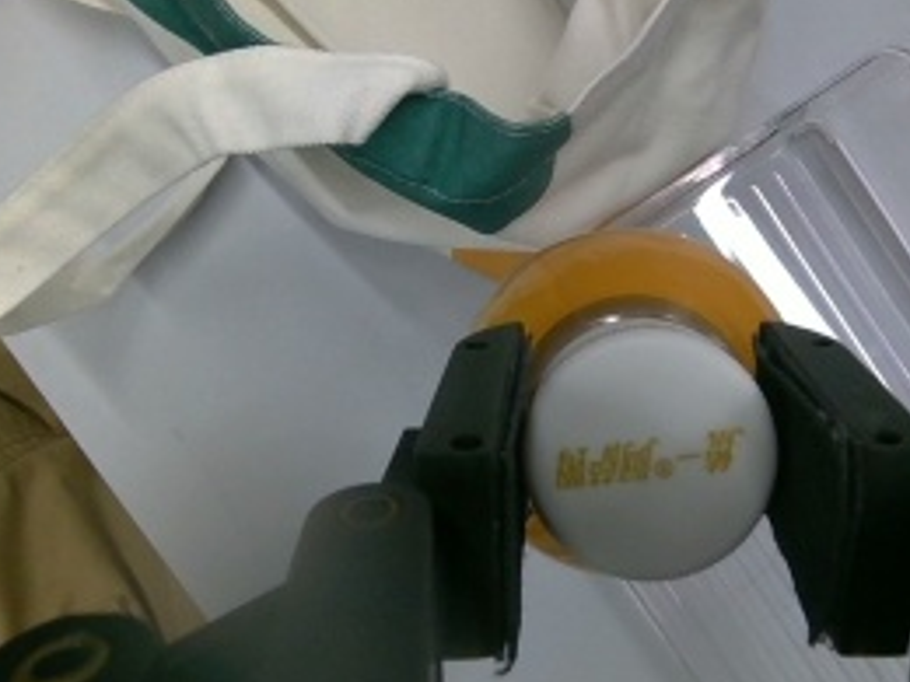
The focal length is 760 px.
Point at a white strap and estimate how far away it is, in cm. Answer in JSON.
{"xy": [246, 103], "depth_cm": 17.3}
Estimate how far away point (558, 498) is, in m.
0.087
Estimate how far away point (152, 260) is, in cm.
30.6
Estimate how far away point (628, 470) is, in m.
0.087
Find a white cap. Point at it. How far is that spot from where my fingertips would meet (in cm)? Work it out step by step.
Where the fingertips would meet: pixel (633, 382), depth ≈ 11.2 cm
White cap: pixel (649, 449), depth ≈ 8.7 cm
Forward = object depth - fingertip depth = 8.7 - 11.2 = -2.5 cm
Right of the fingertips ≈ 0.0 cm
Down from the fingertips ≈ 0.6 cm
Distance = sqrt(forward^2 + right^2 + down^2) = sqrt((-2.5)^2 + 0.0^2 + 0.6^2) = 2.6 cm
